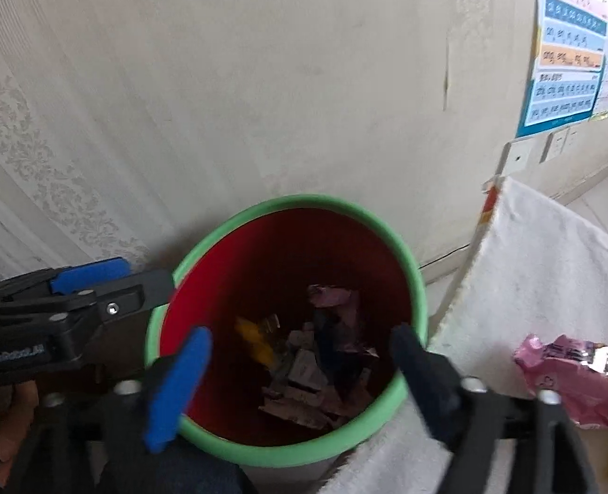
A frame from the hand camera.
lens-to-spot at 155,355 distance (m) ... 0.213
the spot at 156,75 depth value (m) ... 0.198
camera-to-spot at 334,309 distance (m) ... 0.354
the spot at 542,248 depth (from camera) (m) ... 0.223
